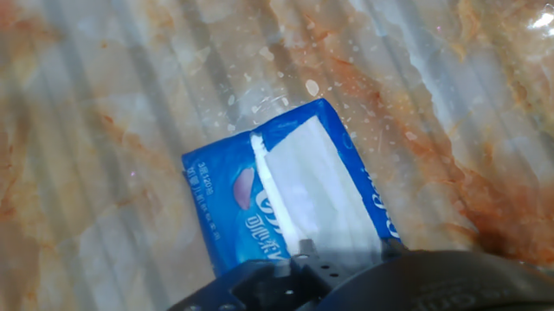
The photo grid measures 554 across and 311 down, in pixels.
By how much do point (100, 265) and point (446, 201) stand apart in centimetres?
22.8

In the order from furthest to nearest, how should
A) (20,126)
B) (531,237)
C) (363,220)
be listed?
(20,126)
(531,237)
(363,220)

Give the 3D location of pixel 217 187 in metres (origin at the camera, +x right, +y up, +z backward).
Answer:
(-0.033, -0.016, -0.202)

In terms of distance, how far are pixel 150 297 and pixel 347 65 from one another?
0.658ft

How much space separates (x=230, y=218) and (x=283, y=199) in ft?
0.093

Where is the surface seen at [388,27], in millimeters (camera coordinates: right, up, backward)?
(72, 88, -267)

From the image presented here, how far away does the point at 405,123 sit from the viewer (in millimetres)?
259

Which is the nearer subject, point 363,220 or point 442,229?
point 363,220

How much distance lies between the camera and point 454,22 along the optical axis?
26.6 centimetres

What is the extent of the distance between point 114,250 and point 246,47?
0.161 meters

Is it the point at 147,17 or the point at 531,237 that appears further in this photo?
the point at 147,17

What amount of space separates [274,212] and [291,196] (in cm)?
1.2

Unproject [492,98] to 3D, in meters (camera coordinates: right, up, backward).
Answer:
(0.138, 0.038, -0.259)

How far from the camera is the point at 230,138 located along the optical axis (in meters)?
0.211

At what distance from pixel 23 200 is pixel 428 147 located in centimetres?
27.1

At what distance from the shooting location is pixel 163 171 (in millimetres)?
261

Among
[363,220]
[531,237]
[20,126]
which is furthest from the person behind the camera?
[20,126]

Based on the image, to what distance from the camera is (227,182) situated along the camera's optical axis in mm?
201

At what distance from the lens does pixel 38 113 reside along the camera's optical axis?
0.886 ft

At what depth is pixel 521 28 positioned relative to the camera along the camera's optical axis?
26.4cm

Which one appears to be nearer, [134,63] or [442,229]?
[442,229]

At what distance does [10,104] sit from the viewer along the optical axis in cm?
27.1

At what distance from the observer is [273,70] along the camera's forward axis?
10.50 inches
